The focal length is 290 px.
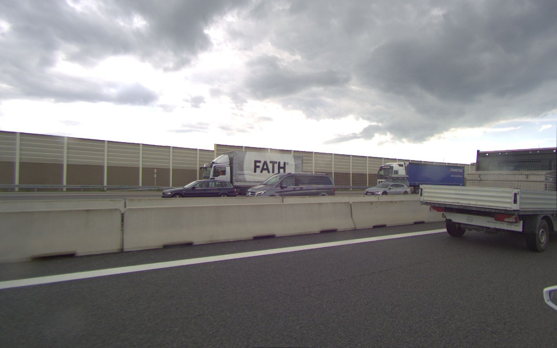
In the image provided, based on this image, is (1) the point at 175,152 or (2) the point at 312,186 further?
(1) the point at 175,152

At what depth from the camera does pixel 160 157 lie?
39726 mm

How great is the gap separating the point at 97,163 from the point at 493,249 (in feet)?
130

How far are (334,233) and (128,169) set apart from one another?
119 ft

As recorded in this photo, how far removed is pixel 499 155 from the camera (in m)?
6.60

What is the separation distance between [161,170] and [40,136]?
13.3 metres

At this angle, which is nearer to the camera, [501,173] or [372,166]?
[501,173]

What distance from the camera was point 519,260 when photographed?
5459mm

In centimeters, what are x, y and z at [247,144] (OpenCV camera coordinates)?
(-465, -424, 4015)

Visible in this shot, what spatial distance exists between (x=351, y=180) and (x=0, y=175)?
4592cm

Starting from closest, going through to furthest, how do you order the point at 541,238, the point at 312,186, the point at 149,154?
the point at 541,238 → the point at 312,186 → the point at 149,154

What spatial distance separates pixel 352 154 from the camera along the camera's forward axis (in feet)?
164

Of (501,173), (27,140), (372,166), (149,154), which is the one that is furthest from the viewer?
(372,166)

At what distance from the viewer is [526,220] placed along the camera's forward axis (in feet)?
20.6

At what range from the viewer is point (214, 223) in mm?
6475

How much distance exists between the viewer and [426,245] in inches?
249

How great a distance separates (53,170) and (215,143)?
1816cm

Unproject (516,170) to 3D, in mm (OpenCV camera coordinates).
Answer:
(5097, -118, 6165)

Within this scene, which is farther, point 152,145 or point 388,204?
point 152,145

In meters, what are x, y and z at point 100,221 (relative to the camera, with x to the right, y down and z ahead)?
(-3.40, 0.82, 5.39)

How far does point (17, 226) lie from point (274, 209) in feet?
16.3

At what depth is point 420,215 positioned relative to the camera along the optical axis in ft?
20.3

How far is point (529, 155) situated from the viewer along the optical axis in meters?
6.14
